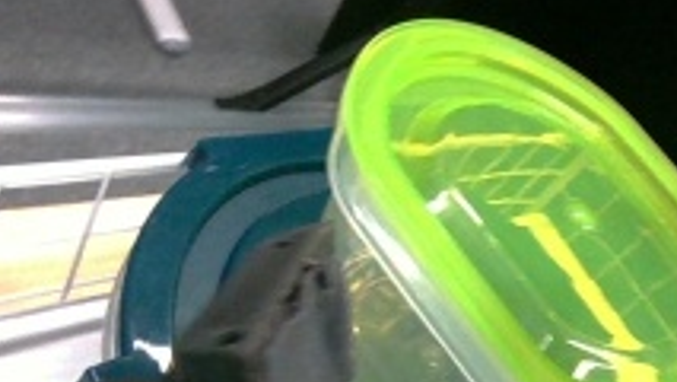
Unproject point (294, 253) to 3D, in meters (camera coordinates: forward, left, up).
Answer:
(0.095, 0.006, -0.009)

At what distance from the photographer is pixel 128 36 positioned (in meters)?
1.63

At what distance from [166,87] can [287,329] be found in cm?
155.8

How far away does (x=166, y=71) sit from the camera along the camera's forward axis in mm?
1616

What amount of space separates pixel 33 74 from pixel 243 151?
4.496 feet

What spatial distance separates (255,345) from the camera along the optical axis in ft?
0.24

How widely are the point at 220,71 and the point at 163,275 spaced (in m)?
1.59

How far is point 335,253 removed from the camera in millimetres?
105

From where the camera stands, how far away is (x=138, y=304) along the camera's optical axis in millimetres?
142

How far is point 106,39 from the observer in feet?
5.24

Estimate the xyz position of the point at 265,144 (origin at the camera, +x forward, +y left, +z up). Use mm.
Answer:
(200, 19, 12)

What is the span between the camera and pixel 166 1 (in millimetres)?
1711

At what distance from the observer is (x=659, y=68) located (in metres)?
1.16

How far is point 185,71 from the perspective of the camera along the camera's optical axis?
1646 mm

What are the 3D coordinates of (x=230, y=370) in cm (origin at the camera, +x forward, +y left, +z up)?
(7.1, 1.1, -1.8)
